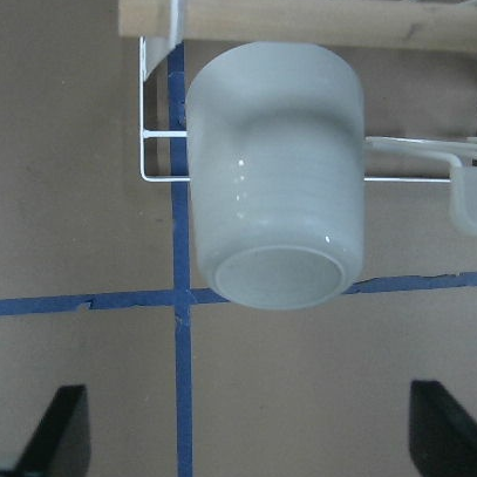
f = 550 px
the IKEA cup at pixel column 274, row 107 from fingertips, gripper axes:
1.3 centimeters to the right / 8.6 centimeters up / 4.1 centimeters forward
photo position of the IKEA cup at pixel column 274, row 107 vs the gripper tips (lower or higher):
higher
